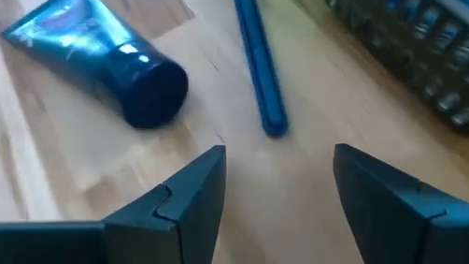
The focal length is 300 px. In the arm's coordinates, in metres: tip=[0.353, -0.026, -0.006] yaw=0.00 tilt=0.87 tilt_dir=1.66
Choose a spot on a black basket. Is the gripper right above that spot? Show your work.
Black basket: pixel (437, 28)
Where the gripper would land: (285, 159)
Gap right in the picture ≈ 0.046 m
Gap up in the picture ≈ 0.024 m
Picture right, in the arm's axes = (cos(yaw), sin(yaw)) = (cos(0.00), sin(0.00)) = (1.000, 0.000)
Picture up, in the arm's axes = (-sin(yaw), cos(yaw)) = (0.000, 1.000)
Move = gap right × picture right + gap up × picture up = 0.046 × (1.000, 0.000) + 0.024 × (0.000, 1.000) = (0.046, 0.024) m
New position = tip + move = (0.353, -0.026) + (0.046, 0.024) = (0.399, -0.002) m
Length of the move = √(0.046² + 0.024²) = 0.052 m
Lined up (within 0.02 m)? 0.052 ≥ 0.02, so no
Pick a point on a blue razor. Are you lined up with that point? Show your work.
Blue razor: pixel (252, 37)
Where the gripper would land: (285, 159)
Gap right in the picture ≈ -0.011 m
Gap up in the picture ≈ 0.050 m
Picture right, in the arm's axes = (cos(yaw), sin(yaw)) = (cos(0.00), sin(0.00)) = (1.000, 0.000)
Picture up, in the arm's axes = (-sin(yaw), cos(yaw)) = (0.000, 1.000)
Move = gap right × picture right + gap up × picture up = -0.011 × (1.000, 0.000) + 0.050 × (0.000, 1.000) = (-0.011, 0.050) m
New position = tip + move = (0.353, -0.026) + (-0.011, 0.050) = (0.342, 0.024) m
Length of the move = √((-0.011)² + 0.050²) = 0.051 m
Lined up (within 0.02 m)? 0.051 ≥ 0.02, so no
